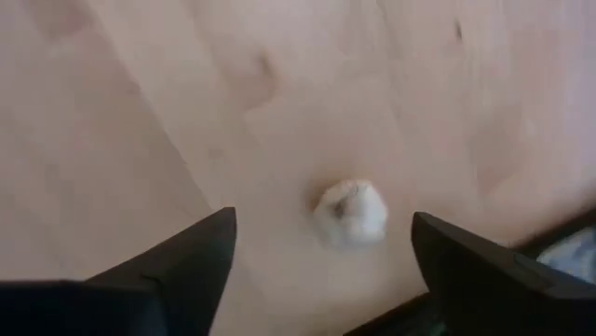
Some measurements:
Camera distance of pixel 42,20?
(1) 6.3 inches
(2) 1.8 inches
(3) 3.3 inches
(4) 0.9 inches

(1) 6.3 inches

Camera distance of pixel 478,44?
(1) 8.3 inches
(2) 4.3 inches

(1) 8.3 inches

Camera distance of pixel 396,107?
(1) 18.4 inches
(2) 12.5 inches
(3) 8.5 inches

(3) 8.5 inches

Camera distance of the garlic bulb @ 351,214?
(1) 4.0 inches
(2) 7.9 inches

(2) 7.9 inches

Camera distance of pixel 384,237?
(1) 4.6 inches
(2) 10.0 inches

(2) 10.0 inches

